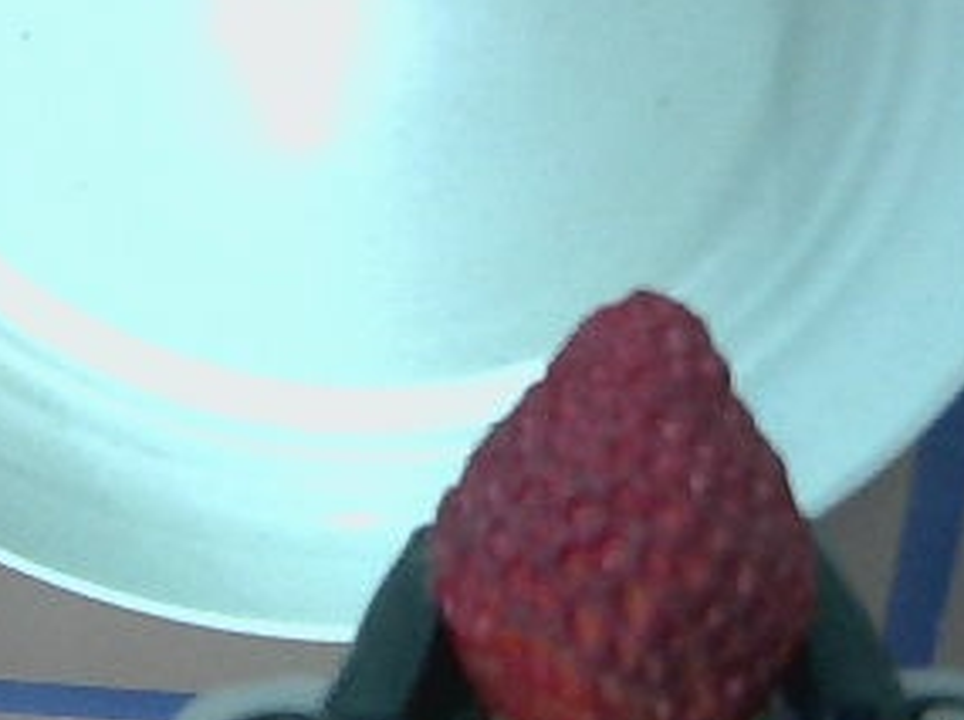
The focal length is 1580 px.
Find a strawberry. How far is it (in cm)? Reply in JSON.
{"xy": [620, 542], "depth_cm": 13.3}
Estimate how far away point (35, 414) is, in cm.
25.1
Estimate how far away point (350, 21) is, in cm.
21.7
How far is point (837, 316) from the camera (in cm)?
22.3
